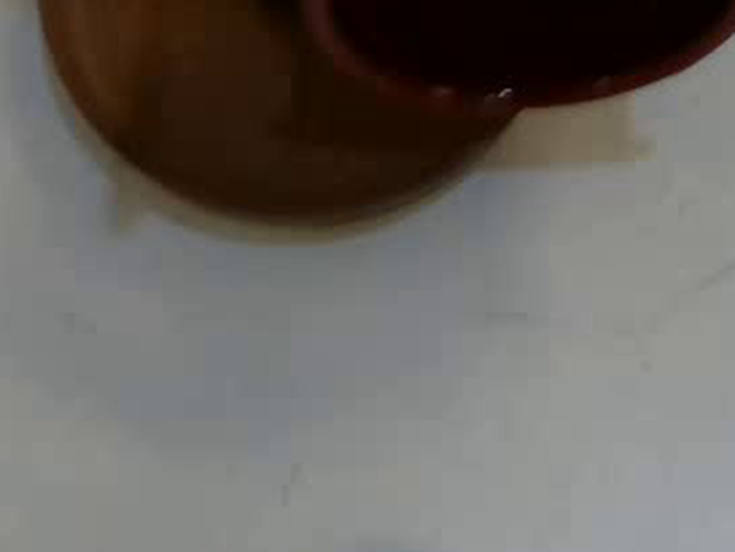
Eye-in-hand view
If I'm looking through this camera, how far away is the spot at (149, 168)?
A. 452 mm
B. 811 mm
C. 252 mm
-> A.
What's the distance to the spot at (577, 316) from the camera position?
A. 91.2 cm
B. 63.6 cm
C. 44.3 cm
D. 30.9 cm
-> C.
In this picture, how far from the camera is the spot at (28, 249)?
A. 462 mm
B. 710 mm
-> A.
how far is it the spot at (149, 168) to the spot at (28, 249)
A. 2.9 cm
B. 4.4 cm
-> B.
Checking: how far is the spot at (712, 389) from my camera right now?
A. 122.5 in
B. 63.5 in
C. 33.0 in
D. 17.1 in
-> D.
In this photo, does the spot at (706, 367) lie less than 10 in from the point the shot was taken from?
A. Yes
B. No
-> B.
